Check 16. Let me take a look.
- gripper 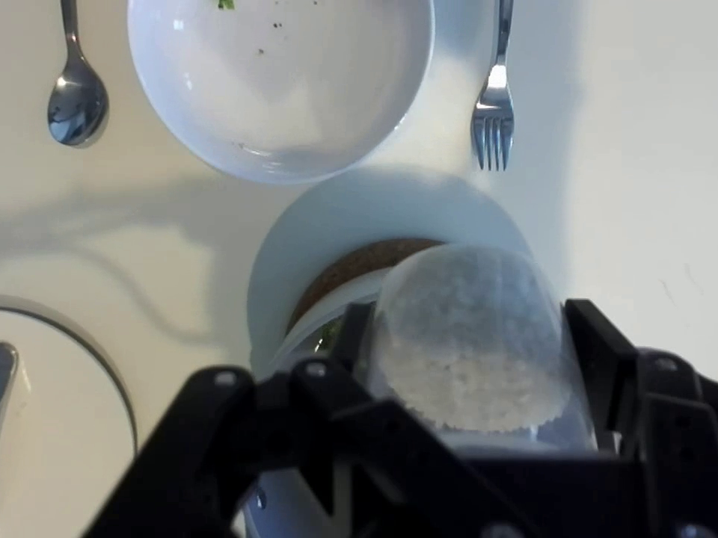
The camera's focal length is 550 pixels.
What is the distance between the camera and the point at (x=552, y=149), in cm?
37.9 cm
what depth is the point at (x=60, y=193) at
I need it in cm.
39.2 cm
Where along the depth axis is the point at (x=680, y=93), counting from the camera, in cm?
37.3 cm
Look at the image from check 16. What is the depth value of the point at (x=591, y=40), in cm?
36.9 cm
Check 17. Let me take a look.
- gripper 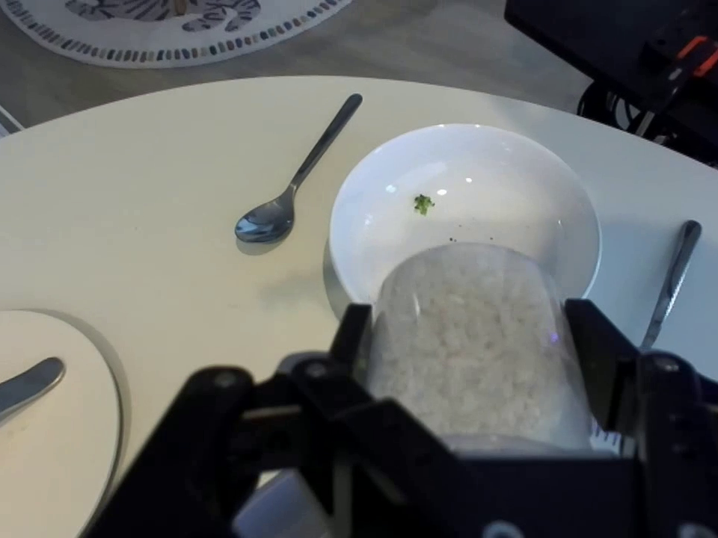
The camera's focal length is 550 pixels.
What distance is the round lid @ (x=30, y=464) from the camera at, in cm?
35.4 cm
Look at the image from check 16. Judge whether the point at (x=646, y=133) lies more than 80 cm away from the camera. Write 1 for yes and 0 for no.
0
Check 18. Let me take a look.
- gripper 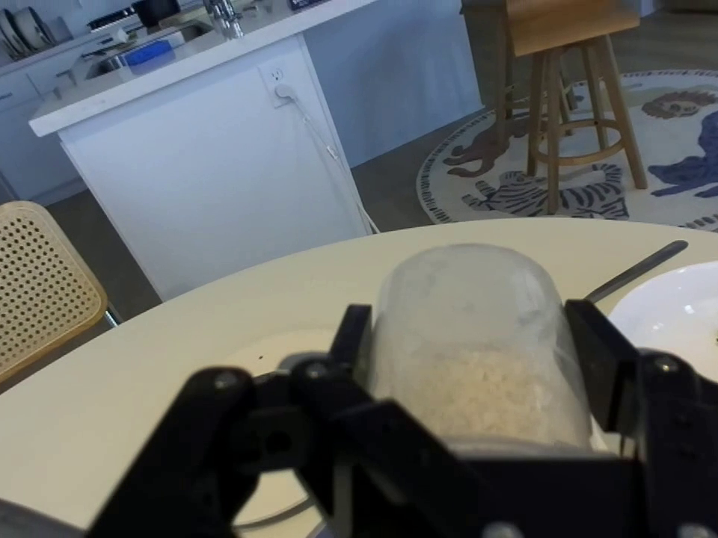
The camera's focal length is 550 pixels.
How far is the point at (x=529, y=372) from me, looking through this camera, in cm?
13.4 cm
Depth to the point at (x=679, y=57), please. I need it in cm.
279.7 cm
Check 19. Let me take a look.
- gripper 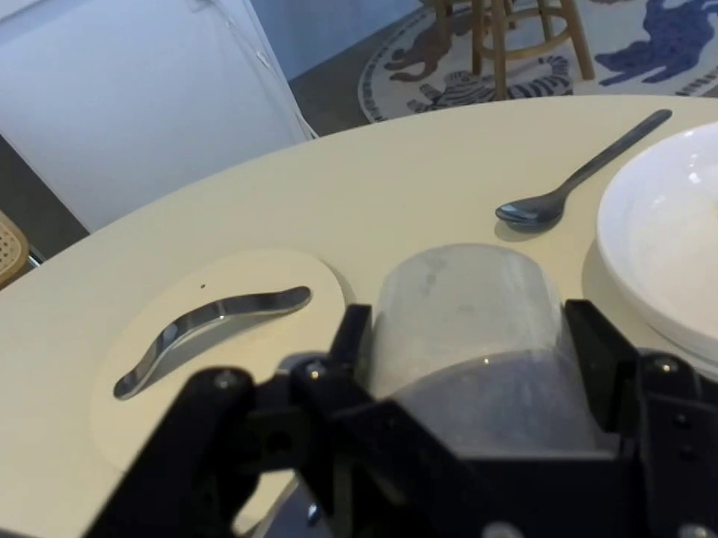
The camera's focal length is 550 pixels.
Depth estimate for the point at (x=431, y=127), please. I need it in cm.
55.1 cm
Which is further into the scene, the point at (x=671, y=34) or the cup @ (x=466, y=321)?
the point at (x=671, y=34)
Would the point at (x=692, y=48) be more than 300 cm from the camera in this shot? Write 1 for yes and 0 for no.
0
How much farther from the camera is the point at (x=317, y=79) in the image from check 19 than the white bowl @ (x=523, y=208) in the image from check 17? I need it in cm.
228.4 cm
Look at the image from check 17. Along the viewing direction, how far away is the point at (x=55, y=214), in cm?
46.7 cm
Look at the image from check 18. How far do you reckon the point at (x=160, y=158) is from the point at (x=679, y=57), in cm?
267.8 cm
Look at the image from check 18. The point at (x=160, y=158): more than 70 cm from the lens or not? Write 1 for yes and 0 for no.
1
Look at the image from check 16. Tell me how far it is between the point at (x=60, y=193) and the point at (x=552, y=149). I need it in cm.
34.8 cm
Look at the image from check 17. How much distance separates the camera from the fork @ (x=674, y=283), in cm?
38.9 cm
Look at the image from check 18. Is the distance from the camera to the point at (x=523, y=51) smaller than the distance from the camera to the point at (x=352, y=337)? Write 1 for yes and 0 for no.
0
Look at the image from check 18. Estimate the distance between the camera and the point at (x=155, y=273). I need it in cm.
153.6 cm
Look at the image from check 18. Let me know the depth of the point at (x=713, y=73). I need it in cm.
250.6 cm
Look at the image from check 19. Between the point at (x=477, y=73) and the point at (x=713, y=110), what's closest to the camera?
the point at (x=713, y=110)
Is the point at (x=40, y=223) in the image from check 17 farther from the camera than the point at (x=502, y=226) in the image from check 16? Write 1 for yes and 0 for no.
1
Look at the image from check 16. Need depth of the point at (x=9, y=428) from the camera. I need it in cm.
40.5 cm
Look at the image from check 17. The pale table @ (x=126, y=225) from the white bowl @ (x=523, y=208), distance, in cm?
31.9 cm
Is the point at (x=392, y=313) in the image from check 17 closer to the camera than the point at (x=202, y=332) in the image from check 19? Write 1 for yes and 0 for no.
1
